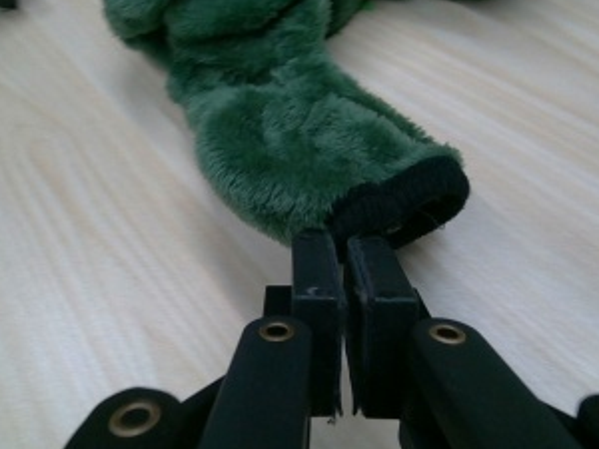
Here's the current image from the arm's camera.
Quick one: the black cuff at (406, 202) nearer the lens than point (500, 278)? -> Yes
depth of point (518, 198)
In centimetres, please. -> 14.3 centimetres
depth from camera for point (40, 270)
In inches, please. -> 5.9 inches
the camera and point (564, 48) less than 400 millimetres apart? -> Yes
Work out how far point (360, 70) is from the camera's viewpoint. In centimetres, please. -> 17.8 centimetres
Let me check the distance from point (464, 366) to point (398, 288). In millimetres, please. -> 17 millimetres
